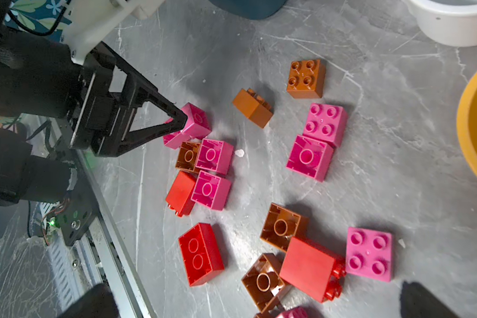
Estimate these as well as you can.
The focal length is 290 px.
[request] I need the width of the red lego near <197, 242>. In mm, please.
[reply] 38
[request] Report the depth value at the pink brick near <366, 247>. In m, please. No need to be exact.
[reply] 0.22
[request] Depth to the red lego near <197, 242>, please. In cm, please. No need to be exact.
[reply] 30
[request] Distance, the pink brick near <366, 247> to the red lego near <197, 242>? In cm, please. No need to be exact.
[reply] 16
